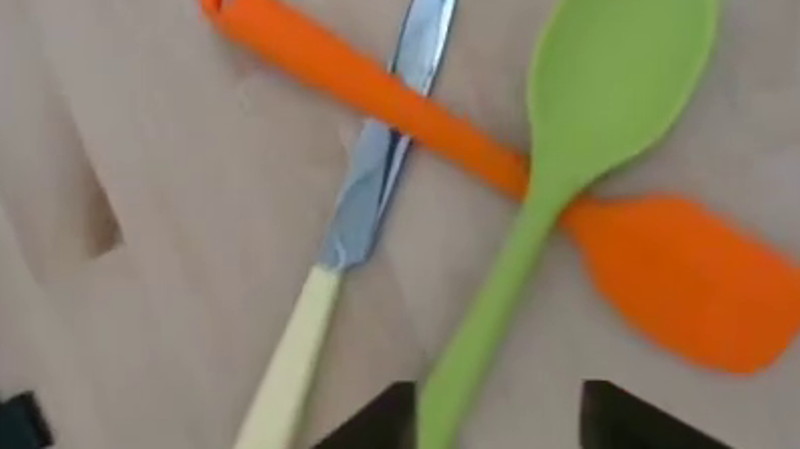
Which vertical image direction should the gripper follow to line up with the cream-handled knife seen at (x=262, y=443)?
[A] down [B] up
[A]
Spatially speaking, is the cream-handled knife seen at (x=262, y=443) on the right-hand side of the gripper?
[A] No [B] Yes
[A]
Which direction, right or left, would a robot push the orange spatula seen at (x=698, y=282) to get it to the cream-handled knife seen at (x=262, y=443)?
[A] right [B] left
[B]
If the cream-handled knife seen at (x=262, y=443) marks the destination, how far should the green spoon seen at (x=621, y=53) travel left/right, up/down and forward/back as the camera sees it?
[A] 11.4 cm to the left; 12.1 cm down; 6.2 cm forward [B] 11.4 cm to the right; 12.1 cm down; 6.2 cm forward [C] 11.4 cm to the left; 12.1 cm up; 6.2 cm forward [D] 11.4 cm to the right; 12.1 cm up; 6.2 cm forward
[A]
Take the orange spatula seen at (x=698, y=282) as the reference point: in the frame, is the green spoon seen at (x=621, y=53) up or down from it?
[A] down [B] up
[B]
